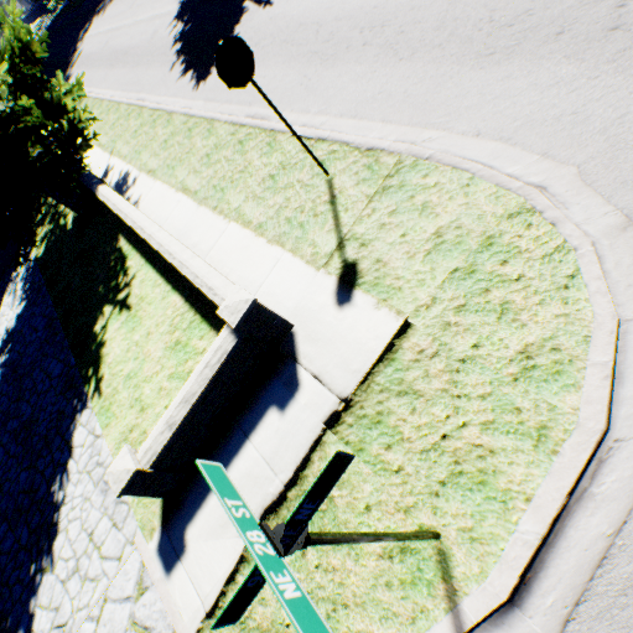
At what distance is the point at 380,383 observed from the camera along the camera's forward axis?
14.2ft

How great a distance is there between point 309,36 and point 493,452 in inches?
352

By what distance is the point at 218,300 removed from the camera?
5.32 meters

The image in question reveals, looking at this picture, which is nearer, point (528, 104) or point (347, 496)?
point (347, 496)

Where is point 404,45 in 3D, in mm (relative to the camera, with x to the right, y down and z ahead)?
(1421, -4443, 6577)

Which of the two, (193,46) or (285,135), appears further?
(193,46)

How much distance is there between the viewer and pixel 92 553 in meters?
5.93

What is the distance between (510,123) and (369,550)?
4940mm

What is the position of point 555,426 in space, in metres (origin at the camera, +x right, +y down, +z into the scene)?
(1.93, 0.90, 3.35)

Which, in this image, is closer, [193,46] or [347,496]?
[347,496]

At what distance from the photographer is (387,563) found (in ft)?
11.8

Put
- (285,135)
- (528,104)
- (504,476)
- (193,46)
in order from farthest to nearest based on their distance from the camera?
(193,46)
(285,135)
(528,104)
(504,476)

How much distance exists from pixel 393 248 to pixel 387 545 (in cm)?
321

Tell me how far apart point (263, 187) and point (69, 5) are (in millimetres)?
54281

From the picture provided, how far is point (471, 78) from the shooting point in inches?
216

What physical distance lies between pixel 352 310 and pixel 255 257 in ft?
7.36

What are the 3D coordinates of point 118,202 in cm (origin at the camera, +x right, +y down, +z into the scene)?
(-451, -259, 873)

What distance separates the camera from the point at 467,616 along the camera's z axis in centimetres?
316

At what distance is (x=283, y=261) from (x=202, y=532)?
3.79 m

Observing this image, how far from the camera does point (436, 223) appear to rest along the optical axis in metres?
4.74

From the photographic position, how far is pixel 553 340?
3608 mm

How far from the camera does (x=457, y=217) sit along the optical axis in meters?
4.62

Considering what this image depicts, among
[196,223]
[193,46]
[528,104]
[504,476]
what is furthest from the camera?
[193,46]
